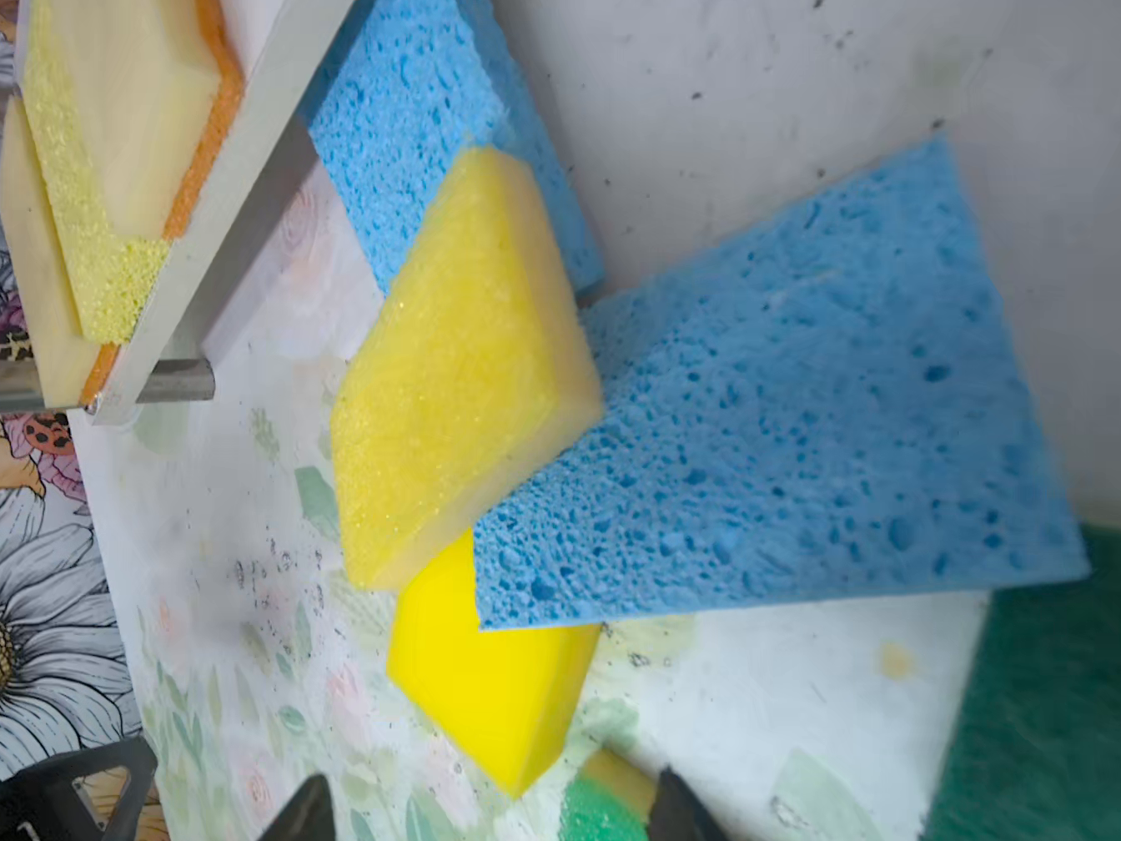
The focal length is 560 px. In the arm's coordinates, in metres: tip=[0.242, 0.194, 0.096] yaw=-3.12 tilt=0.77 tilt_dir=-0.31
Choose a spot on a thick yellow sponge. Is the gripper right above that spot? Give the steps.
Thick yellow sponge: pixel (470, 394)
Where the gripper would land: (707, 613)
Error right in the image ≈ -0.039 m
Error up in the image ≈ 0.058 m
Image right, in the arm's axes = (cos(yaw), sin(yaw)) = (cos(-3.12), sin(-3.12)) = (-1.000, -0.022)
Image up, in the arm's axes = (-sin(yaw), cos(yaw)) = (0.022, -1.000)
Move = error right * image right + error up * image up = -0.039 * (-1.000, -0.022) + 0.058 * (0.022, -1.000) = (0.040, -0.057) m
Goal = tip + move = (0.242, 0.194) + (0.040, -0.057) = (0.282, 0.137) m
Distance to move = sqrt(0.040^2 + (-0.057)^2) = 0.070 m
Lined up (within 0.02 m)? 0.070 >= 0.02, so no
